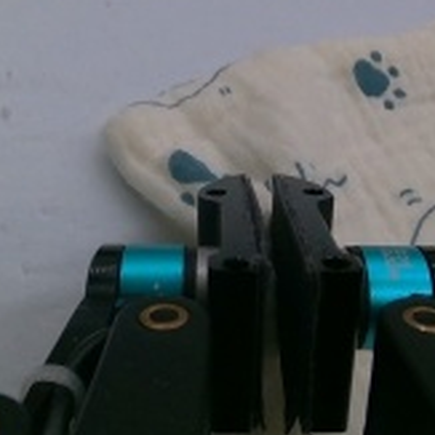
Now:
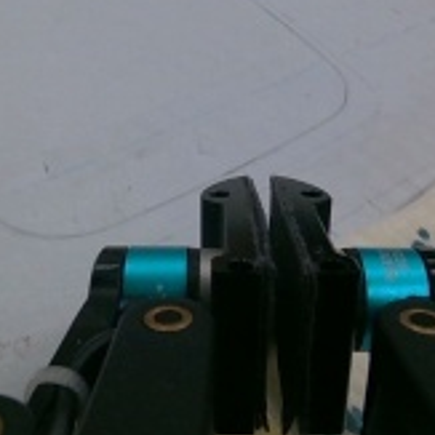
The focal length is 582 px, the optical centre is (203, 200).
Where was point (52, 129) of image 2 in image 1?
hidden
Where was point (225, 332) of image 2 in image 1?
on the gripper
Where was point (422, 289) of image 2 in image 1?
on the gripper
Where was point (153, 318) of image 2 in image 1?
on the gripper
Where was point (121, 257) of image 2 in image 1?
on the gripper
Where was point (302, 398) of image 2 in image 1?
on the gripper
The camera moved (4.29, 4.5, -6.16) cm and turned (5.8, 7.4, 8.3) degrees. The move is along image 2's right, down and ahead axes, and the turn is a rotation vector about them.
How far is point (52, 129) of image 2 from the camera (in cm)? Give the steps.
Match in image 1: hidden, so can't triangulate
Estimated depth ≈ 18.3 cm
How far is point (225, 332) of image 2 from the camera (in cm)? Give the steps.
Match in image 1: it moves with the camera, so can't triangulate
Estimated depth ≈ 8.0 cm
